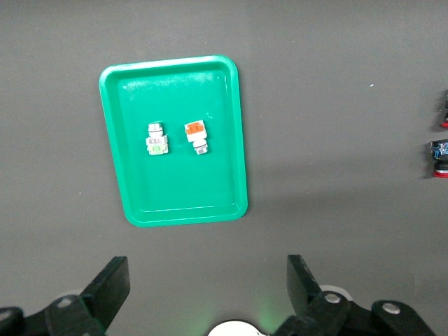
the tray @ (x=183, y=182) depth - 585 millimeters
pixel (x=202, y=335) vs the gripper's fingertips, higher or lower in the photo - lower
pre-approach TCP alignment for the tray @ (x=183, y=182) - 83 millimeters to the left, 1 millimeter up
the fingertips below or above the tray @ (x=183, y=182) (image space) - below
